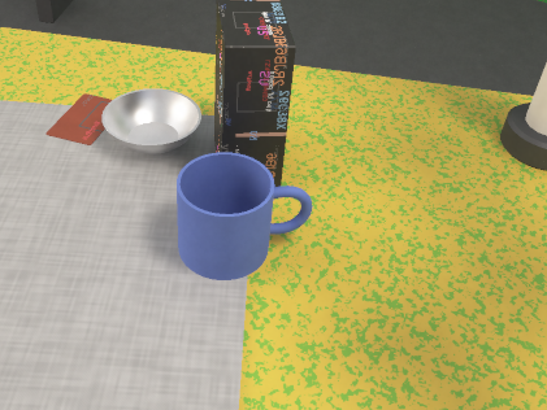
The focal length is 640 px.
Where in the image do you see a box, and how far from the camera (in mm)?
(252, 79), 555 mm

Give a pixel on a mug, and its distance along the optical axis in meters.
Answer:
[230,235], 0.525 meters

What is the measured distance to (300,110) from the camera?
76.3 cm

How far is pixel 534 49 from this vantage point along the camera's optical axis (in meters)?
2.674

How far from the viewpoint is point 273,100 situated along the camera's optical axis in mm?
573

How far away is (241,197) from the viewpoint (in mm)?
599

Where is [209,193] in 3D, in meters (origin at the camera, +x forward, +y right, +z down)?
(0.595, -0.059, -0.011)

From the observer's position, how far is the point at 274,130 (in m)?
0.597

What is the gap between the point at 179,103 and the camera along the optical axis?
0.711 meters

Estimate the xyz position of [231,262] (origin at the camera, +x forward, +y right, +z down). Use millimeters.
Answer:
(548, -35, 48)

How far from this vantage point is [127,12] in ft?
8.706

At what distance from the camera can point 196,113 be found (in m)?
0.690

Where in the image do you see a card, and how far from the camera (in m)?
[81,121], 0.711 m

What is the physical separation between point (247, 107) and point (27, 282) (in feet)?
0.785

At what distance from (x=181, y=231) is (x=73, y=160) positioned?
184 millimetres
